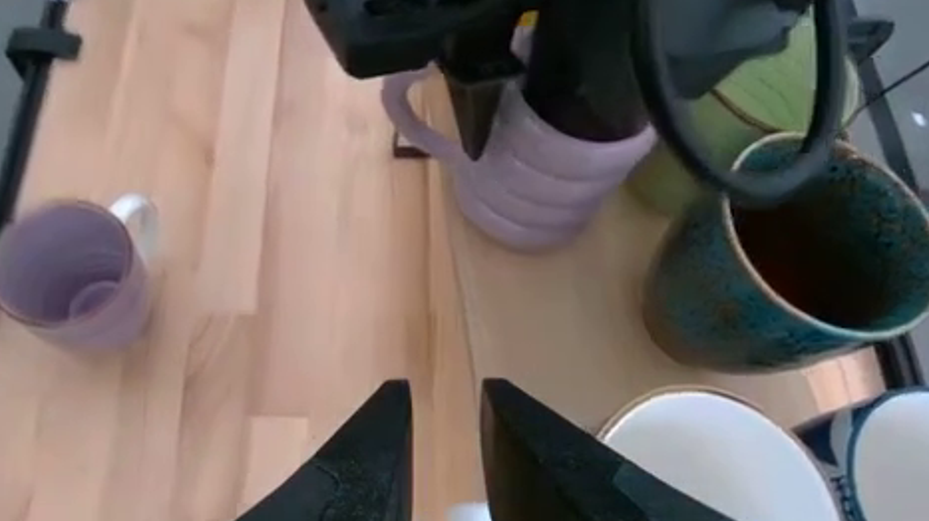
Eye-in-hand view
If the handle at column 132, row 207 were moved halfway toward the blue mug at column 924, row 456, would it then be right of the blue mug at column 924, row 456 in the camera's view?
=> No
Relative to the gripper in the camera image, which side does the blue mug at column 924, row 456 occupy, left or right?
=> Right
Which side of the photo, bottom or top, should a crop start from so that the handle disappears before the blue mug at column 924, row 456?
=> Top
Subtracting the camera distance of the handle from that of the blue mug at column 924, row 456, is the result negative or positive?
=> Negative
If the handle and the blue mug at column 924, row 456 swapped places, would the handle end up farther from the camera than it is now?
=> No
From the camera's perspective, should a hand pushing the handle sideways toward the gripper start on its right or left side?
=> Left
